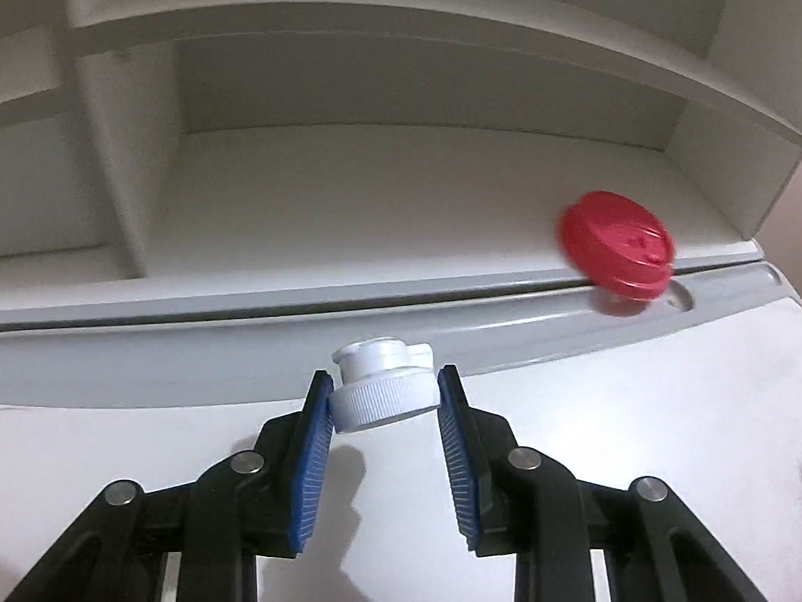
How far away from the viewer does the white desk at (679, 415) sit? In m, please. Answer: 0.172 m
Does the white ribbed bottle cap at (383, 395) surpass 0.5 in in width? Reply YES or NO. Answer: YES
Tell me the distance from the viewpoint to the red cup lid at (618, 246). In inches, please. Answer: 8.8 in
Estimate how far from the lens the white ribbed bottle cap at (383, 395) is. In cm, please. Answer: 10.4 cm
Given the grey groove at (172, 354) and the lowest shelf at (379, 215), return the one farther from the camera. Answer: the lowest shelf
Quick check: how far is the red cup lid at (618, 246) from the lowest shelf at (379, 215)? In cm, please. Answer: 14.5 cm
